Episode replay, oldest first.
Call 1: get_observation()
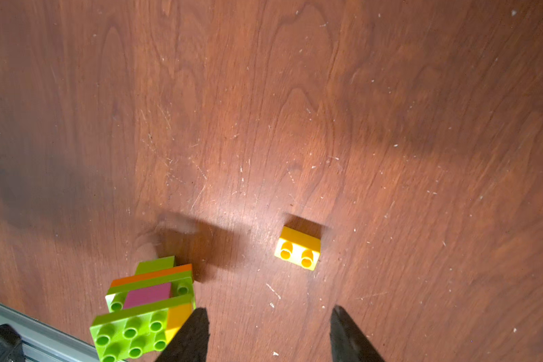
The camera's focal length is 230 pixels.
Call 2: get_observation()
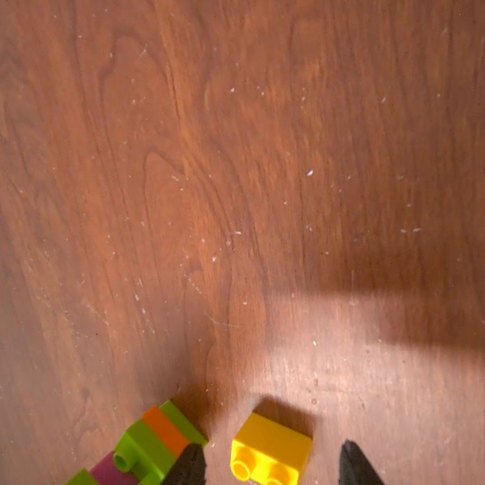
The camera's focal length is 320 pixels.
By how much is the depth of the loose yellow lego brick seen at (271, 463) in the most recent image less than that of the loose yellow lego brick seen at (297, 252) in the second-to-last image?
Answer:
0.036 metres
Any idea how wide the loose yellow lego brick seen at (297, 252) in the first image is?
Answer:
0.032 metres
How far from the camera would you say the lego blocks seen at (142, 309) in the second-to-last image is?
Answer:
0.165 metres
